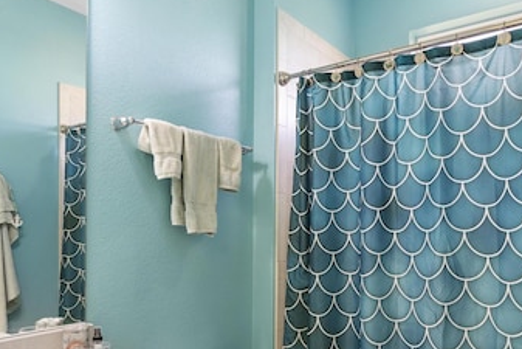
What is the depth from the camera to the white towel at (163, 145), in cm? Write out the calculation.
Opposite edges: (160, 120), (160, 179)
Actual span parallel to the image plane ≈ 18.8 cm
Apparent span = 179 − 120 = 59 px
Focal length ≈ 440 px
Depth = focal length × actual span / apparent span = 440 × 18.8 / 59 = 140.2 cm
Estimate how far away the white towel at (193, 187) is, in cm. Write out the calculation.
Opposite edges: (197, 130), (193, 234)
Actual span parallel to the image plane ≈ 35.3 cm
Apparent span = √((197 − 193)² + (234 − 130)²) = 104 px
Depth = focal length × actual span / apparent span = 440 × 35.3 / 104 = 149.3 cm
